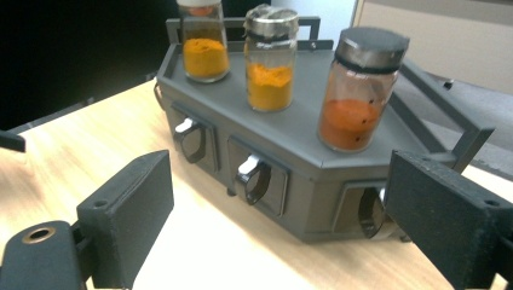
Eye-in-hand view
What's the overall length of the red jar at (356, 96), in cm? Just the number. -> 11.7
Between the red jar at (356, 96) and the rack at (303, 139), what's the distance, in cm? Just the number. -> 7.4
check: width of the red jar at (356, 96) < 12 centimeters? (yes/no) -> Yes
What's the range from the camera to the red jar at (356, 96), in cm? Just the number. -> 22.9
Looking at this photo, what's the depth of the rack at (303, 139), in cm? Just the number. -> 28.1
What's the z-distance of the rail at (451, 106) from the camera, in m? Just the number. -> 0.201
